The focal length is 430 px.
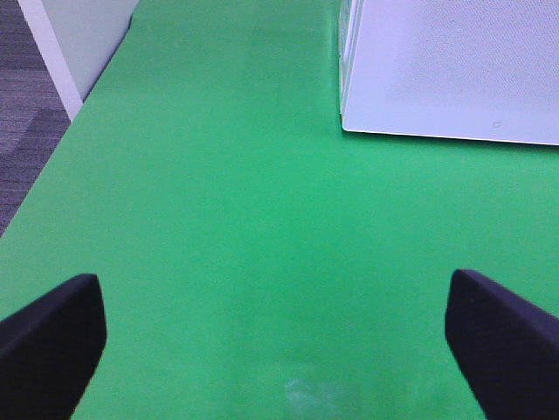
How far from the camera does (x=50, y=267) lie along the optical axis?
0.42 meters

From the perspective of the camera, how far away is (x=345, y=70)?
1.775 ft

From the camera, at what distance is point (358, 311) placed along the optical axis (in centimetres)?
39.2

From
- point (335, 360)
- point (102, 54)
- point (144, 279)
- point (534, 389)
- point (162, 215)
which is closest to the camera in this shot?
point (534, 389)

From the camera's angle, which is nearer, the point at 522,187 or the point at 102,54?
the point at 522,187

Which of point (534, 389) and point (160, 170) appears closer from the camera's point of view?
point (534, 389)

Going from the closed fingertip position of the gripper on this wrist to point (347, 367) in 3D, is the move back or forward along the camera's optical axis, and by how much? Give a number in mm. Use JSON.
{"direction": "forward", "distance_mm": 238}

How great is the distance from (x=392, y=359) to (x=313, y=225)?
0.15m

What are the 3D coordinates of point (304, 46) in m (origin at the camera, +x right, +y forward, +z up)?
(0.043, 0.708, 0.236)

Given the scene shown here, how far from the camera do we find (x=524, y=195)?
489 millimetres

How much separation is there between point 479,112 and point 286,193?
248 mm

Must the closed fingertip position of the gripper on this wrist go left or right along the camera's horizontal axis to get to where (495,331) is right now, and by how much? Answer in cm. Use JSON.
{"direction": "right", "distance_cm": 5.0}

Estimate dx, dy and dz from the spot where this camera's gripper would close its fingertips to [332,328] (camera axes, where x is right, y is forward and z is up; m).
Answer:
(0.048, 0.260, -0.089)

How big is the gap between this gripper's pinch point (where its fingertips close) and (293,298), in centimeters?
28.9

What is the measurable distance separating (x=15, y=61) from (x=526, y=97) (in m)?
2.62

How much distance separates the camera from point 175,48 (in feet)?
2.31

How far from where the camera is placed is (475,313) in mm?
107

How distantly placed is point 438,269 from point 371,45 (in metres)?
0.24

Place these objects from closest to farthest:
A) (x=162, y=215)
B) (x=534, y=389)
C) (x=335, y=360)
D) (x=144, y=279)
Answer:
(x=534, y=389) < (x=335, y=360) < (x=144, y=279) < (x=162, y=215)

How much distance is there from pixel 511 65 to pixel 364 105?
15.7cm

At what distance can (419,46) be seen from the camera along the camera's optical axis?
447mm

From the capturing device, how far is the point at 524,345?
8.9 centimetres

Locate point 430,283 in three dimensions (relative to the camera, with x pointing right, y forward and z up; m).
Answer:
(0.145, 0.412, -0.088)

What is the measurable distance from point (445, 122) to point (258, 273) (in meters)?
0.30

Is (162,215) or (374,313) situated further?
(162,215)

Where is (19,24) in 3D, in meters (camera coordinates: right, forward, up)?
(-1.593, 2.682, 1.028)

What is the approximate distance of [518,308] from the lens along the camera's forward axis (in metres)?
0.10
